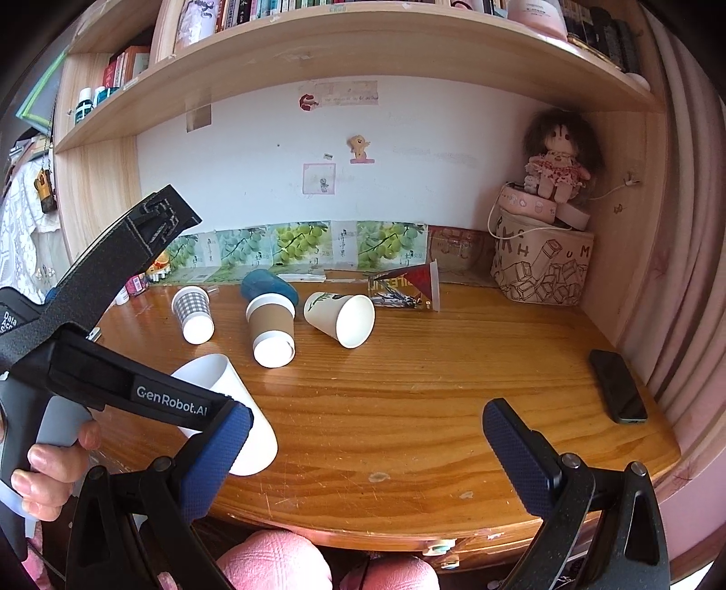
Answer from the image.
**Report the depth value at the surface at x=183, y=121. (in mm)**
450

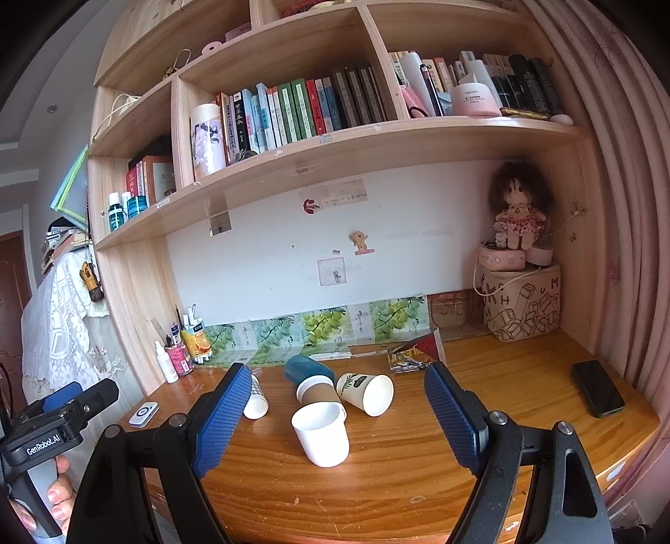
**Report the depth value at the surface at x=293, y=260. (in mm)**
688

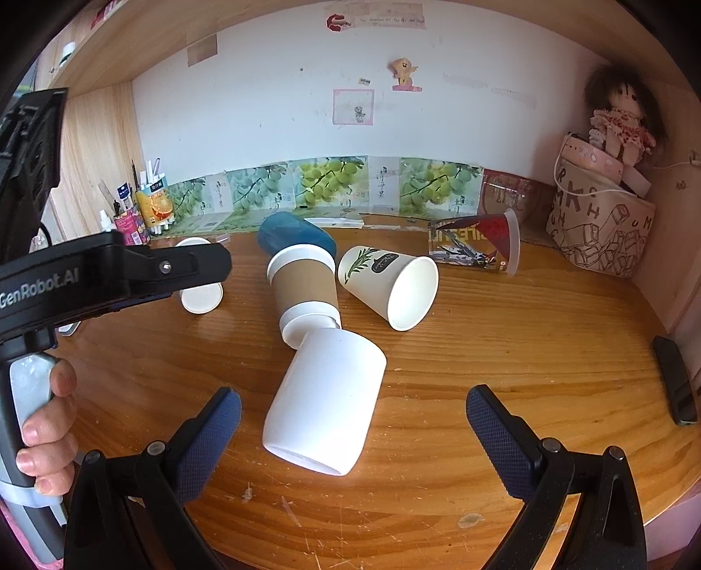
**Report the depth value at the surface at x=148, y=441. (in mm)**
169

